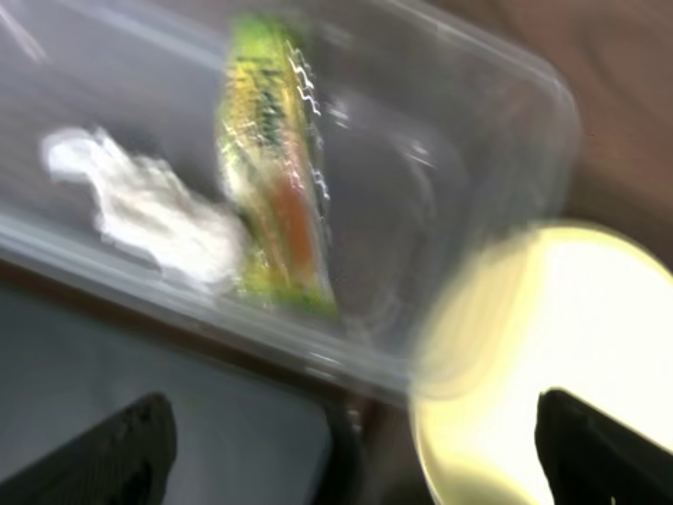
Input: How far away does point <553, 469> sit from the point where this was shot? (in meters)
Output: 0.086m
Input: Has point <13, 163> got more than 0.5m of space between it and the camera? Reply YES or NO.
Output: NO
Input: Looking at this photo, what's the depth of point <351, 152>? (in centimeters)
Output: 26.0cm
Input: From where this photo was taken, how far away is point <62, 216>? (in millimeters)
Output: 235mm
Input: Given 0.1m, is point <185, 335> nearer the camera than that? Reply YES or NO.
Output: NO
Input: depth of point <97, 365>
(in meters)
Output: 0.230m
